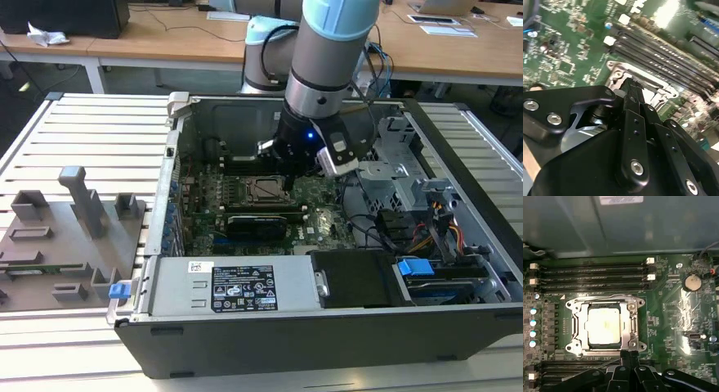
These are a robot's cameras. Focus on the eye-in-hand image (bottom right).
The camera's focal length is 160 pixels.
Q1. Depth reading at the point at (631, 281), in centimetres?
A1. 21.1cm

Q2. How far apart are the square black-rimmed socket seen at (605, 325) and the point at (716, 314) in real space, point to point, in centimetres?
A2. 14.0cm

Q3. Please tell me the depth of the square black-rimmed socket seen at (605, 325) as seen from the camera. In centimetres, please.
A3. 20.0cm

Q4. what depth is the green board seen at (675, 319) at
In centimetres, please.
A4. 20.6cm

